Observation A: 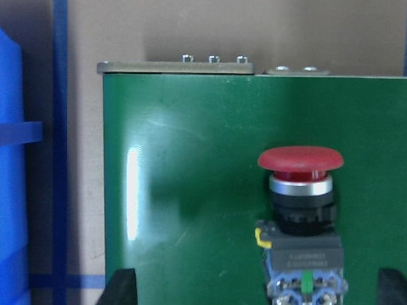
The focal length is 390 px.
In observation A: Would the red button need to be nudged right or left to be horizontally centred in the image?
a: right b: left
b
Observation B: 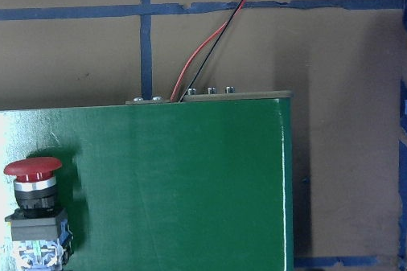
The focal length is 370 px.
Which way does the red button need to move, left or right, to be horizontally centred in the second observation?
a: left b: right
b
